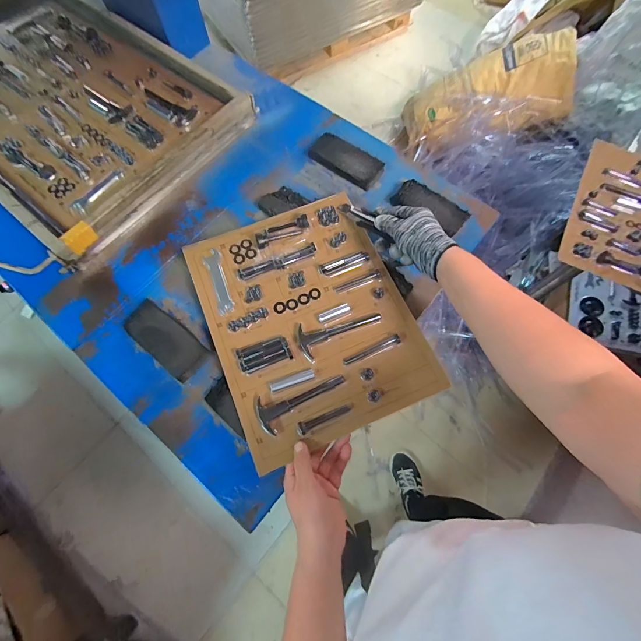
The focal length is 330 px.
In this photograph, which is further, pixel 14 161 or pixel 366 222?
pixel 14 161

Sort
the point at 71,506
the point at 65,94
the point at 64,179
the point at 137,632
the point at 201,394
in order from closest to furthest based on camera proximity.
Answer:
the point at 201,394, the point at 64,179, the point at 65,94, the point at 137,632, the point at 71,506

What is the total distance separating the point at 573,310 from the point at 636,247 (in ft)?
1.940

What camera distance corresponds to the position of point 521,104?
1629 millimetres

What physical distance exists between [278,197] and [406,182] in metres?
0.246

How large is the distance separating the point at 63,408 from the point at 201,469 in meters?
1.466

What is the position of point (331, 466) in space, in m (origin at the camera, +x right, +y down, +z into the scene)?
(0.016, 0.209, 0.468)

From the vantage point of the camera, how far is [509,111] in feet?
5.383

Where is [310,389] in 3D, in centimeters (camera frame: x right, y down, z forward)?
(-1.5, 10.5, 49.5)

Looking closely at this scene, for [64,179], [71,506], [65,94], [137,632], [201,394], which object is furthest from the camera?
[71,506]

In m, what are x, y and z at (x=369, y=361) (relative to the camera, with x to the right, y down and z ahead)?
(0.076, 0.064, 0.509)

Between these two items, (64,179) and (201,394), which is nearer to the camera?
(201,394)

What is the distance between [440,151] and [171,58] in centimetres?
140.8

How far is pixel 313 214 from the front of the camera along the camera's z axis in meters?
0.593

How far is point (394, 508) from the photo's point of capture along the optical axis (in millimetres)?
1305

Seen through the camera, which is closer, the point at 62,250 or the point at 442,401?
the point at 62,250

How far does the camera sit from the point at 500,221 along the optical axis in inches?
61.72

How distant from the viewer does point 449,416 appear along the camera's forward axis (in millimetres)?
1460

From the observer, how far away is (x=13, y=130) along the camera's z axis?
2.318 ft

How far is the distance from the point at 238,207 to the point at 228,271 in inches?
6.41

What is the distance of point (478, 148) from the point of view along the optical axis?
1.479 metres

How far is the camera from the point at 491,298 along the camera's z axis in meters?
0.374

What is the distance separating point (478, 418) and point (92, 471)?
1.715 metres
